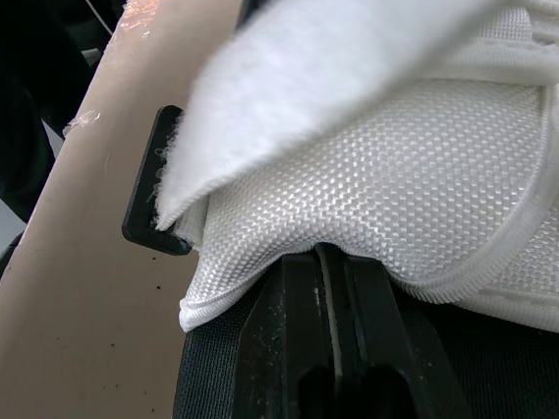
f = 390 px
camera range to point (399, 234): 6.6 centimeters.
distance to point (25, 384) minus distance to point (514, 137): 4.9 centimeters.
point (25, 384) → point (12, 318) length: 2.6 centimeters.
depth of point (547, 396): 7.2 centimeters.
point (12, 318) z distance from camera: 13.5 centimeters.
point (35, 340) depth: 12.8 centimeters.
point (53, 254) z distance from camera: 14.7 centimeters.
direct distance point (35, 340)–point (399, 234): 12.4 centimeters.
